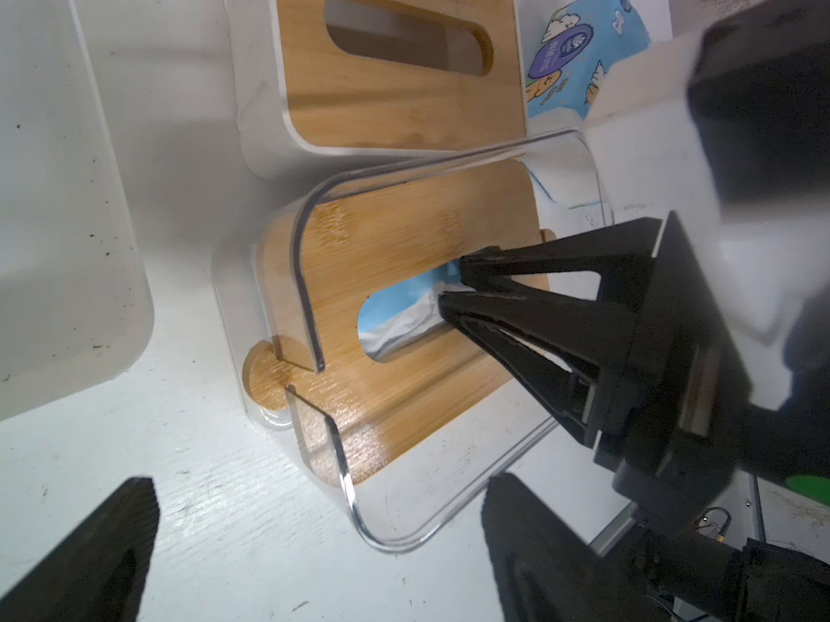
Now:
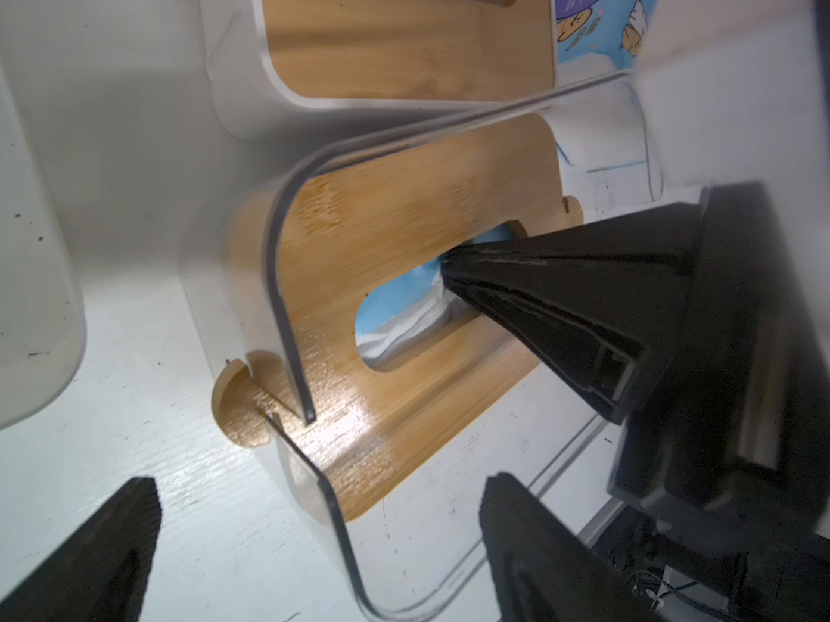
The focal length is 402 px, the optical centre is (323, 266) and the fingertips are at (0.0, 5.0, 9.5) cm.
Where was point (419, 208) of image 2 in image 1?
[412, 230]
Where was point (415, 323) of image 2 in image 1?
[407, 327]
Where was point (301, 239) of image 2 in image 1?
[317, 248]
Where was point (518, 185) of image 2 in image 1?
[498, 217]
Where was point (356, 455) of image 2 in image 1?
[360, 428]
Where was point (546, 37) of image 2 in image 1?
[517, 99]
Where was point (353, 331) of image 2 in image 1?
[356, 326]
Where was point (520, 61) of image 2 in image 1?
[494, 117]
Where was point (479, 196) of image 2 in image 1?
[464, 224]
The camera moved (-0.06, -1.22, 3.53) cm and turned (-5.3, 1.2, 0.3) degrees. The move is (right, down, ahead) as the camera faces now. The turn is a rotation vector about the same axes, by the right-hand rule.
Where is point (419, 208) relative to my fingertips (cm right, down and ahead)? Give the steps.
In image 1: (412, 230)
Lens distortion: small
With the camera's turn undone = (412, 230) rotated by (5.3, -1.2, -0.3) degrees = (404, 192)
Disparity in y = 192 − 208 = -16 px
Pixels from centre = 192 − 266 = -74 px
Depth = (focal length × move down − pixels from centre × move ahead) / disparity = (402 × (-1.22) − (-74) × 3.53) / (-16) = (-490.44 − (-261.22)) / (-16) = -229.22 / (-16) = 14.3 cm
Right of the camera = (x − centre x) × depth / focal length = (419 − 323) × 14.3 / 402 = 3.4 cm
Down from the camera = (y − centre y) × depth / focal length = (208 − 266) × 14.3 / 402 = -2.1 cm
Offset = (right, down, depth) − fingertips = (3.4, -2.1, 14.3) − (0.0, 5.0, 9.5) = (3.4, -7.1, 4.8) cm
Would the fingertips close on that exact spot? no
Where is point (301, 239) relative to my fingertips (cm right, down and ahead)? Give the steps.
In image 1: (317, 248)
Lens distortion: small
With the camera's turn undone = (317, 248) rotated by (5.3, -1.2, -0.3) degrees = (308, 211)
Disparity in y = 211 − 239 = -28 px
Pixels from centre = 211 − 266 = -55 px
Depth = (focal length × move down − pixels from centre × move ahead) / disparity = (402 × (-1.22) − (-55) × 3.53) / (-28) = (-490.44 − (-194.15)) / (-28) = -296.29 / (-28) = 10.6 cm
Right of the camera = (x − centre x) × depth / focal length = (301 − 323) × 10.6 / 402 = -0.6 cm
Down from the camera = (y − centre y) × depth / focal length = (239 − 266) × 10.6 / 402 = -0.7 cm
Offset = (right, down, depth) − fingertips = (-0.6, -0.7, 10.6) − (0.0, 5.0, 9.5) = (-0.6, -5.7, 1.1) cm
Would the fingertips close on that exact spot? no
